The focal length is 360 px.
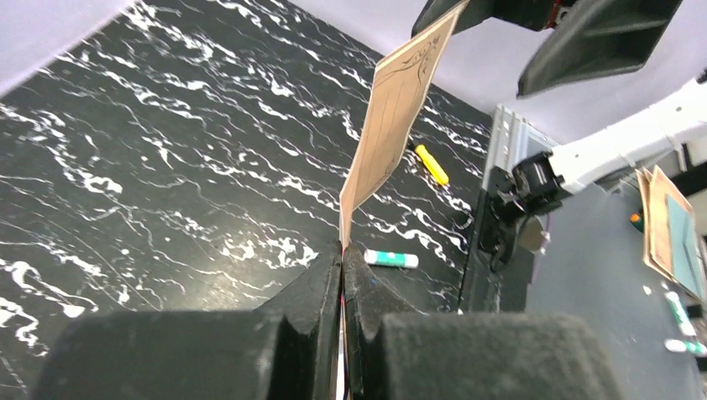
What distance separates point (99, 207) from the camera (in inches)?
17.73

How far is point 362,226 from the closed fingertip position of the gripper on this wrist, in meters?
0.418

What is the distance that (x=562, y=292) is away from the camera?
64.4 cm

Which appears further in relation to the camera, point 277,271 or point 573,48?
point 277,271

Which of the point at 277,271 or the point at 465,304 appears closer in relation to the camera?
the point at 277,271

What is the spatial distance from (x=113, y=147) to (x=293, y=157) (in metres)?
0.251

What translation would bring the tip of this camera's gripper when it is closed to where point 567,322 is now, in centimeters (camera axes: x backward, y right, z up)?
(11.6, 2.3, 0.7)

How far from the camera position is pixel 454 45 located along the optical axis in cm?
74.7

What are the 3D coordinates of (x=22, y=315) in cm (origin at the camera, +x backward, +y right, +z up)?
(-37.6, -34.3, -11.8)

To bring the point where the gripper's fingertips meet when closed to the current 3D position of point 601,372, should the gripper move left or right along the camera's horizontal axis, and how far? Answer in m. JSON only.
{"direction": "right", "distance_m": 0.024}

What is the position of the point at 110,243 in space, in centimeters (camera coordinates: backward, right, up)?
(-43.5, -28.8, -4.9)

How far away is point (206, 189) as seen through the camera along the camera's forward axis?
0.508m

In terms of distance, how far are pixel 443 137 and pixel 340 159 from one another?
241 millimetres

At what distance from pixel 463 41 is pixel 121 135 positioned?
64.9 cm

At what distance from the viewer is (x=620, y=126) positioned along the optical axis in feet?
1.586

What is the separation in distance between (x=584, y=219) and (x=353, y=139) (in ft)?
1.721

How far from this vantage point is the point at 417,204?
0.623 meters

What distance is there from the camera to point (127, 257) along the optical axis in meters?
0.434

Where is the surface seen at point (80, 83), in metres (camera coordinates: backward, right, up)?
(-0.517, -0.388, 0.174)

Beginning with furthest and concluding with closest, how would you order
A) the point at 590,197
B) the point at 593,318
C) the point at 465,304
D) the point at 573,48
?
the point at 590,197 → the point at 593,318 → the point at 465,304 → the point at 573,48

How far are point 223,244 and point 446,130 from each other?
49.4 centimetres

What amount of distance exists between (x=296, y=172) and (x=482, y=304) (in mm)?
365

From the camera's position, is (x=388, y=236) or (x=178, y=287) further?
(x=388, y=236)

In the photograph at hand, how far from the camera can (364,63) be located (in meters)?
0.746

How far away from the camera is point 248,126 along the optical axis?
58.1 cm

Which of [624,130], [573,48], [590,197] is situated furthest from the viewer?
[590,197]

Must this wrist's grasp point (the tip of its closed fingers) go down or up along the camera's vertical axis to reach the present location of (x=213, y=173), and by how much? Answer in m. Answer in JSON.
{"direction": "up", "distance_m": 0.061}
